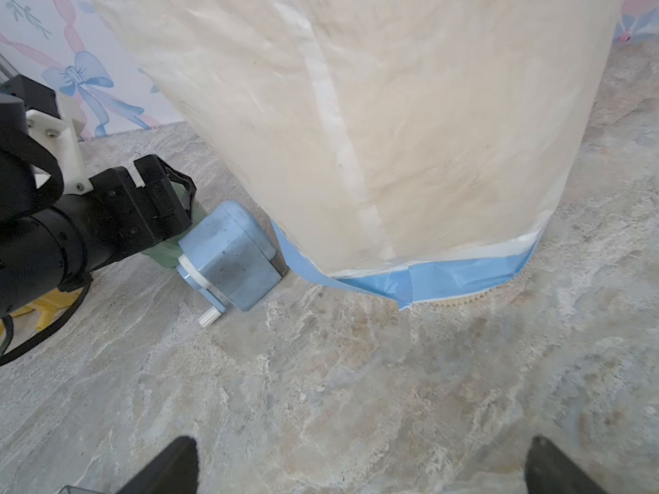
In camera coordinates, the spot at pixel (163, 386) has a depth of 357 mm.
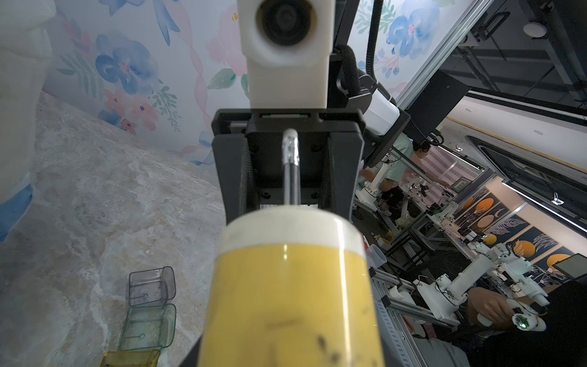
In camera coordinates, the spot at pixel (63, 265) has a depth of 299 mm.
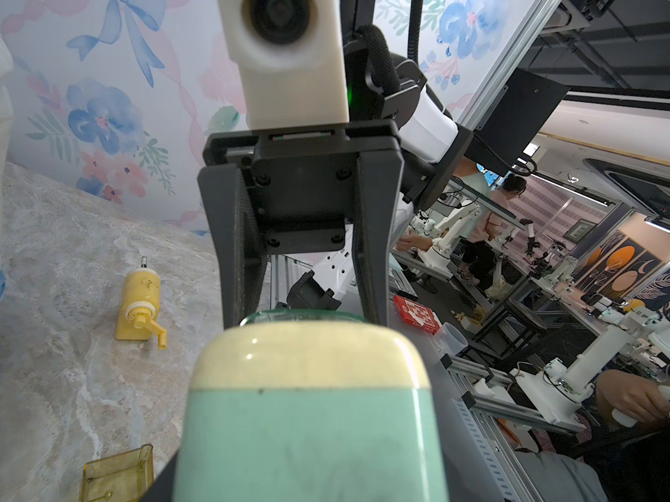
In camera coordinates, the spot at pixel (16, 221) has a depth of 426 mm.
